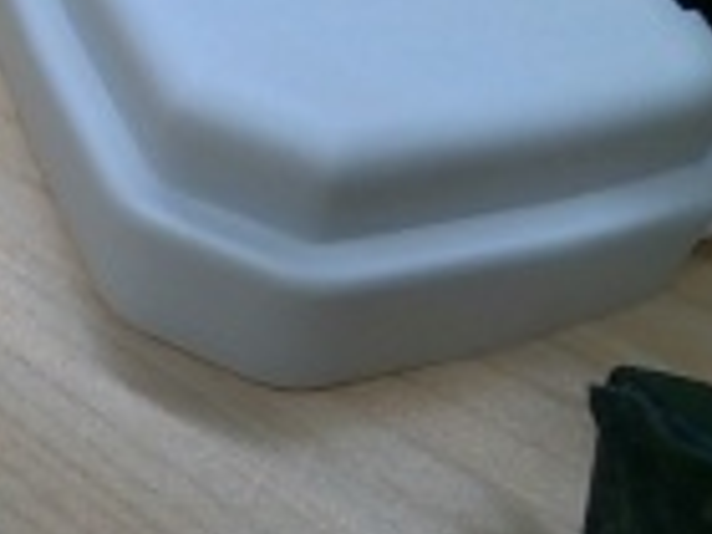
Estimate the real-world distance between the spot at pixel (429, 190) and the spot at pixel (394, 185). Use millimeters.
4 millimeters

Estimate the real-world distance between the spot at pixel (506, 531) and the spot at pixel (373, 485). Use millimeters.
13 millimeters

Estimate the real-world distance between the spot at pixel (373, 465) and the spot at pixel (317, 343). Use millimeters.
14 millimeters

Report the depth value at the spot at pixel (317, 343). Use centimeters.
11 centimeters

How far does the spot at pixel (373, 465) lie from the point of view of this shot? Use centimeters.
11 centimeters

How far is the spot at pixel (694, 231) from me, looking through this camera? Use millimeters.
119 millimeters

